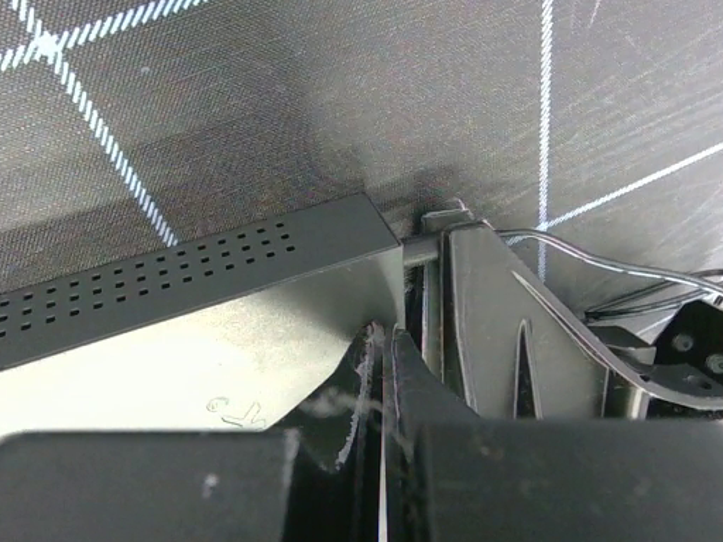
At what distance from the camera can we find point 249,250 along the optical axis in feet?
0.426

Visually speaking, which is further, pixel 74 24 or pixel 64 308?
pixel 64 308

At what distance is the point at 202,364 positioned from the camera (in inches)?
5.10

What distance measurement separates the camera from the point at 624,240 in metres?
0.197

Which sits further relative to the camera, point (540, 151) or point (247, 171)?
point (540, 151)

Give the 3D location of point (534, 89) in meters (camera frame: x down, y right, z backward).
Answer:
(-0.047, 0.044, -0.139)

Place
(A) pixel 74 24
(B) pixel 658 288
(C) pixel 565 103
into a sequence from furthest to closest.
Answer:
(B) pixel 658 288, (C) pixel 565 103, (A) pixel 74 24

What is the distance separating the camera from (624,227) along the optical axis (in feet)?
0.632

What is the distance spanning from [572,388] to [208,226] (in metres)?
0.112

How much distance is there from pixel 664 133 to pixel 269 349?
0.446ft

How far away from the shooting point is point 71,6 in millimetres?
95

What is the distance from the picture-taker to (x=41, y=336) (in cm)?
11.6

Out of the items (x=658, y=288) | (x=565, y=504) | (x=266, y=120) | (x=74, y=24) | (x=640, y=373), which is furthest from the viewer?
(x=658, y=288)

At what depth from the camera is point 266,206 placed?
13.5cm

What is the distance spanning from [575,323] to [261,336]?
0.086 meters

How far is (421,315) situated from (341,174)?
0.048 metres

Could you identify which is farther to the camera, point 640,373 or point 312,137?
point 640,373

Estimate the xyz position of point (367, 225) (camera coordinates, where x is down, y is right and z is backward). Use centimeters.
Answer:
(-1.1, 0.2, -13.4)

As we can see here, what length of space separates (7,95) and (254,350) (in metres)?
0.070

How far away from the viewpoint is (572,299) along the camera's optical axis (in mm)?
213

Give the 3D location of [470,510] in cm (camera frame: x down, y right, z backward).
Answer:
(1.3, 0.6, -3.0)

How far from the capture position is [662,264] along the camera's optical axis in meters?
0.218

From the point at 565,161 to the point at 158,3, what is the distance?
0.376 feet
